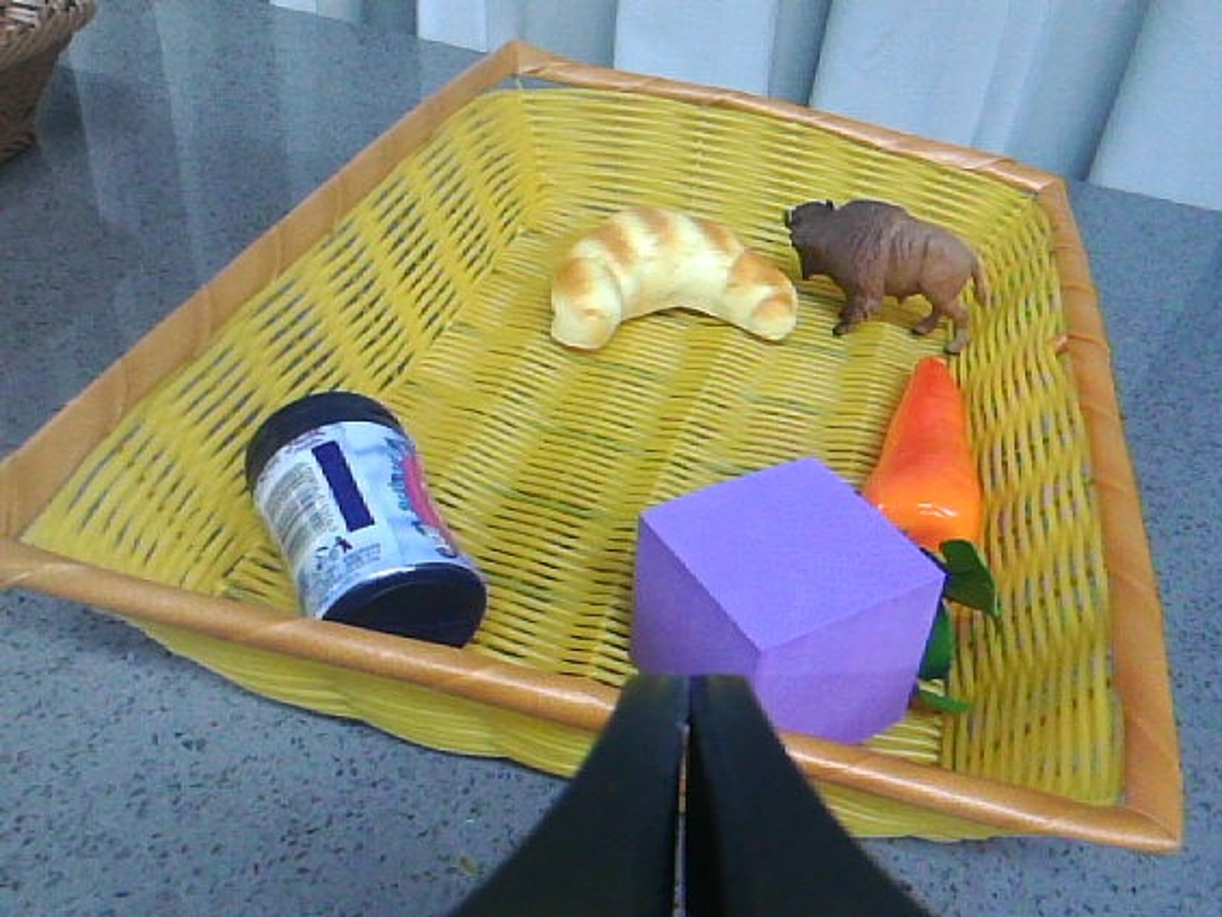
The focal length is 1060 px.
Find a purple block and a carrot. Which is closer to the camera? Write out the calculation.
Purple block: at (775, 578), depth ≈ 27.6 cm
Carrot: at (924, 485), depth ≈ 34.6 cm
Depths: 27.6 < 34.6
Closer: purple block
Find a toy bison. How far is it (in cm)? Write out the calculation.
Location: (877, 249)
Edges: (798, 257), (988, 289)
Size in the image = √((988 - 798)² + (289 - 257)²) = 193 px
Real size ≈ 8.5 cm
Distance from the camera = focal length · real size / size in the image = 1060 · 8.5 / 193 = 46.7 cm
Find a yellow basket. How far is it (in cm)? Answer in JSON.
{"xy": [396, 290], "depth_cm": 41.0}
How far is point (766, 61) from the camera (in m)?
0.684
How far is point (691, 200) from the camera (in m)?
0.533
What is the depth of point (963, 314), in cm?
46.6
